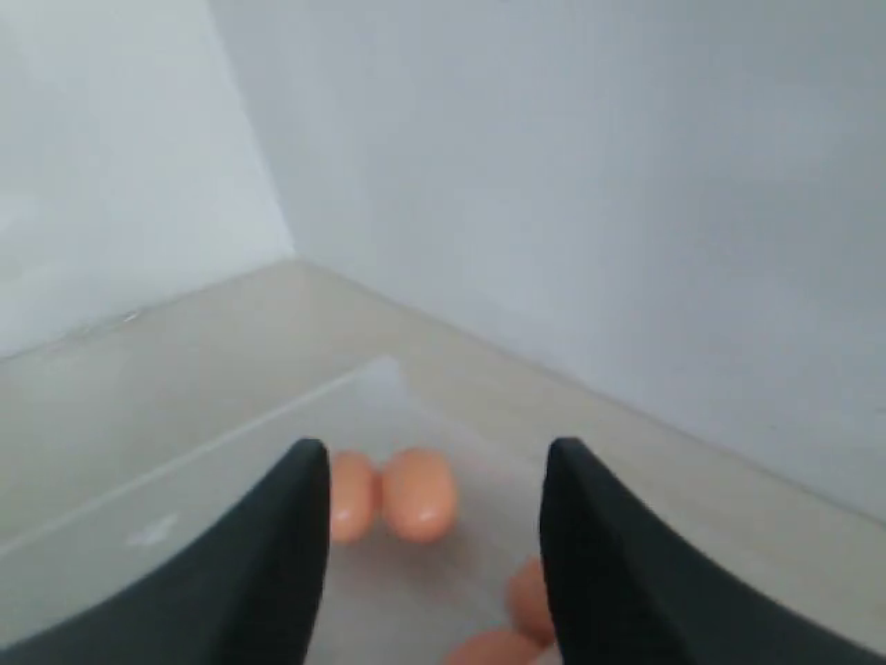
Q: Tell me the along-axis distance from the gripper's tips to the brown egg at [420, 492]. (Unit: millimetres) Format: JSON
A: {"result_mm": 210}
